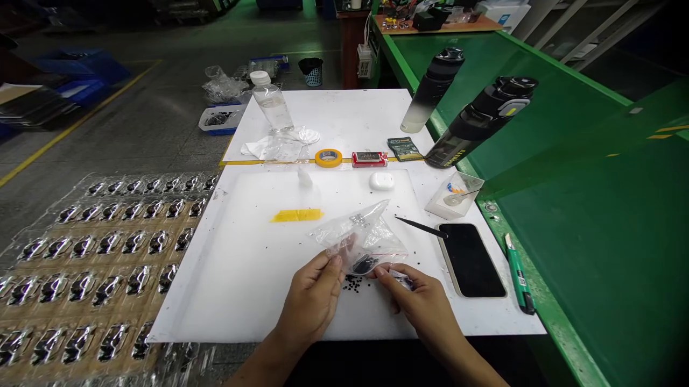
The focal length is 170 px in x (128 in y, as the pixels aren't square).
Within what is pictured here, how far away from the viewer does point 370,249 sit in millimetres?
304

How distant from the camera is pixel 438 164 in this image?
0.424 meters

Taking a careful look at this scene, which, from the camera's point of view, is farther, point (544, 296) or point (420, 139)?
point (420, 139)

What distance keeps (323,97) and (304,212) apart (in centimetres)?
58.2

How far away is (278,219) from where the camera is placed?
345mm

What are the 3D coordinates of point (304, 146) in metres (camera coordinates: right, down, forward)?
(-0.097, -0.176, 0.480)

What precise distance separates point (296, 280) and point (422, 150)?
0.491m

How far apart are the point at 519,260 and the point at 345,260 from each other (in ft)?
1.098

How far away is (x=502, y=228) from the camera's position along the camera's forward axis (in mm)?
344

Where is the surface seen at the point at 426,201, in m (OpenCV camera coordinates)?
(0.200, 0.027, 0.380)

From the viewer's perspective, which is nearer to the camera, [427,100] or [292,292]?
[292,292]

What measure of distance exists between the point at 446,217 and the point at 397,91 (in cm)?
63.1

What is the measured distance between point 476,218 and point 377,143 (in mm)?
346

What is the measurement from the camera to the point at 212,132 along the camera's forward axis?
1661mm

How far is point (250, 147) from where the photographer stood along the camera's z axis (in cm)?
47.4

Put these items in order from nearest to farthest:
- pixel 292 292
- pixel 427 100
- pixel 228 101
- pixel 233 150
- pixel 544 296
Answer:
1. pixel 292 292
2. pixel 544 296
3. pixel 427 100
4. pixel 233 150
5. pixel 228 101

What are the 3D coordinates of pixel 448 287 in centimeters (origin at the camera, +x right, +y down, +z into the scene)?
(18.9, 21.6, 28.7)

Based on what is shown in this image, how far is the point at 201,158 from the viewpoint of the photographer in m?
1.595

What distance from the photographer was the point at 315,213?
34.9cm

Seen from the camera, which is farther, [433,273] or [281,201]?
[281,201]

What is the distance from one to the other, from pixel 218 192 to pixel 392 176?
42.5cm

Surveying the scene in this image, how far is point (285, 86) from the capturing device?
1.970m

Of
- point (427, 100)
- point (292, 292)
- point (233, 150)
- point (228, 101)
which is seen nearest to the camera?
point (292, 292)
